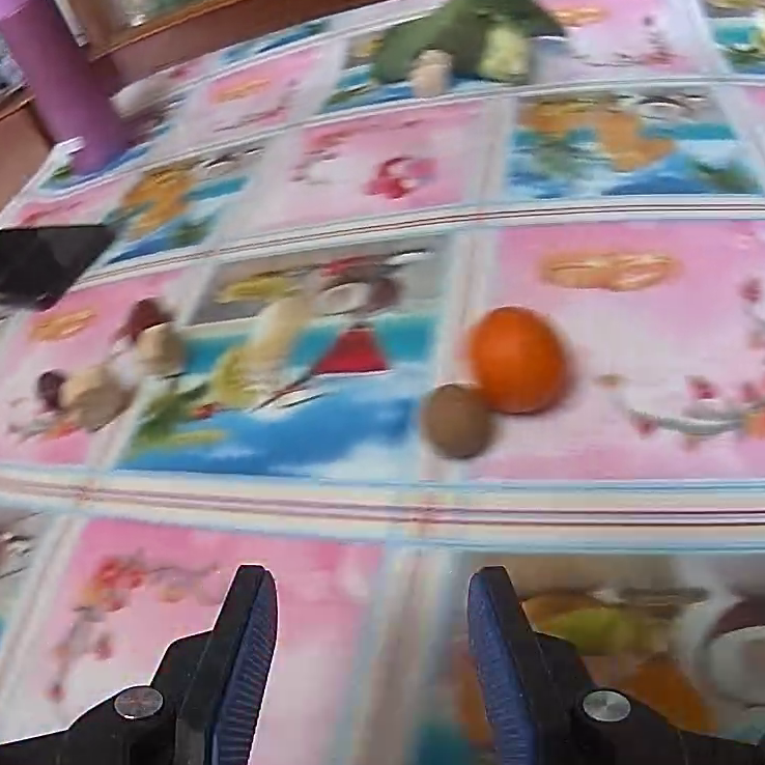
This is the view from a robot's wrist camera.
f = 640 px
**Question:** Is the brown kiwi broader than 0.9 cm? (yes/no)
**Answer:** Yes.

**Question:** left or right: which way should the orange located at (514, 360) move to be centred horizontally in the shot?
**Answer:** Left.

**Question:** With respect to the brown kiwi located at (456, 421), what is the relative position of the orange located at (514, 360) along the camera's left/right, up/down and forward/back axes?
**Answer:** Right by 1.7 cm, up by 1.8 cm and back by 0.4 cm.

